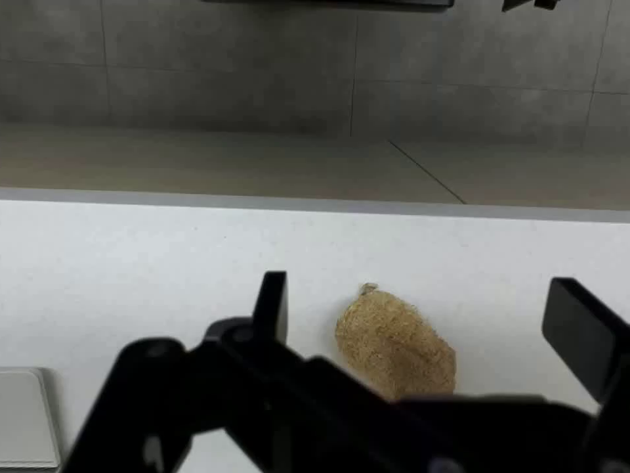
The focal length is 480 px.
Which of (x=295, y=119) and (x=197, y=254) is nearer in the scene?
(x=197, y=254)

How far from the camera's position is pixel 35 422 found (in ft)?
1.399

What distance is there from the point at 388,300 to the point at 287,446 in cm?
30.2

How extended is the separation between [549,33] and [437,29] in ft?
0.932

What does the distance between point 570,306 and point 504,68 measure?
1234 millimetres

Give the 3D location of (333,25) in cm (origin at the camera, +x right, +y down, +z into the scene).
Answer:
(4.6, -51.6, 118.0)

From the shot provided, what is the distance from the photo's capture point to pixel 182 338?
42.5 centimetres

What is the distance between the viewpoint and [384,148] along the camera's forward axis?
91.8cm

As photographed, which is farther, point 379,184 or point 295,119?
point 295,119

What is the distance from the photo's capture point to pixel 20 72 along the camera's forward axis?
1.220 metres

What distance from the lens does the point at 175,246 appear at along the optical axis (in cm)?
39.8

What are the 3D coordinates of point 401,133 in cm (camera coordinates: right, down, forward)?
(22.8, -27.1, 126.6)

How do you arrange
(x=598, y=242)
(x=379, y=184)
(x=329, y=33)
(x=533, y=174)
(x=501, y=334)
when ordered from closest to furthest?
(x=598, y=242) → (x=501, y=334) → (x=379, y=184) → (x=533, y=174) → (x=329, y=33)

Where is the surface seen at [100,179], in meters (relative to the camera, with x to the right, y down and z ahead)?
(-0.218, -0.058, 0.496)

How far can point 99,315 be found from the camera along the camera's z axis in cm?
41.9

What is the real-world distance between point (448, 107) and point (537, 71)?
0.239 meters

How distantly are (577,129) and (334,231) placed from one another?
3.743 ft

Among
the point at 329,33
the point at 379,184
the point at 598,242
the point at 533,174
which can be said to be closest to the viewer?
the point at 598,242

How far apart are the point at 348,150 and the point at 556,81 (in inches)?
28.57

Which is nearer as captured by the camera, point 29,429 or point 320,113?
point 29,429

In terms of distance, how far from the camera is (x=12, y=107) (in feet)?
4.090

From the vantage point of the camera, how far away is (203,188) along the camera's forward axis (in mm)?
471

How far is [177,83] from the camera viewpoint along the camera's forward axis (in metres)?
1.219
